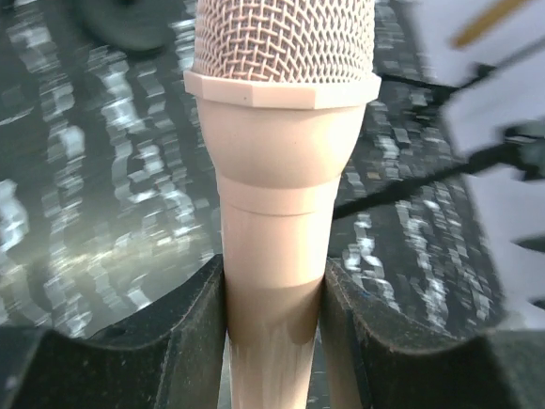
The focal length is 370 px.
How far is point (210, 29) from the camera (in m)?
0.082
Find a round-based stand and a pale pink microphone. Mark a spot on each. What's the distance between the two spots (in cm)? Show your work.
Round-based stand: at (125, 18), depth ≈ 37.2 cm
Pale pink microphone: at (281, 81), depth ≈ 7.9 cm
Difference in the image plane ≈ 23.5 cm
Depth difference = 37.2 - 7.9 = 29.3 cm
Straight-line distance = √(difference in the image plane² + depth difference²) = √(23.5² + 29.3²) = 37.6 cm
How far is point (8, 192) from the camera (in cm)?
28.9
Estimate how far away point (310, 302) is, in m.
0.119
